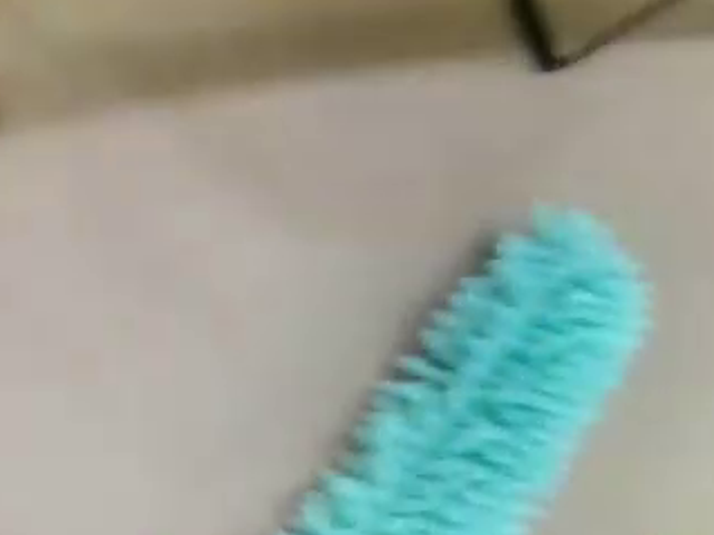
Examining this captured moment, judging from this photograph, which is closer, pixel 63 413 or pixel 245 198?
pixel 63 413

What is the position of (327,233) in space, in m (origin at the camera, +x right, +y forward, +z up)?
(-0.016, 0.442, 0.019)

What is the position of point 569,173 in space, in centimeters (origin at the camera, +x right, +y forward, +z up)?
(14.2, 53.4, 6.6)

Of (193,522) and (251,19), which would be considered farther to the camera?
(251,19)

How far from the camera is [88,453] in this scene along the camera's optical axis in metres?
0.356

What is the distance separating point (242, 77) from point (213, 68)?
0.017 meters

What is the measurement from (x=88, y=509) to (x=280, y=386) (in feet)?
0.380

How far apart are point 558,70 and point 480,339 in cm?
23.0

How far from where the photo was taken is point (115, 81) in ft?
1.337

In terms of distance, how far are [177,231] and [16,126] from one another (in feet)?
0.326

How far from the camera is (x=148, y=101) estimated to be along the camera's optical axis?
0.414 m

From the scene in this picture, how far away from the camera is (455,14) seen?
520 millimetres

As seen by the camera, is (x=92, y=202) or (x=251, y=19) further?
(x=251, y=19)

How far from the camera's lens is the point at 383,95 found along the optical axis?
480 millimetres

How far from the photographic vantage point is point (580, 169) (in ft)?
1.773

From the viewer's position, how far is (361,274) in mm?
445

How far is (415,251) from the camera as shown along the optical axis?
46.5 centimetres

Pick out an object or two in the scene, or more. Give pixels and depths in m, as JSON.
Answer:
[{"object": "duster", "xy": [468, 437], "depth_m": 0.406}]
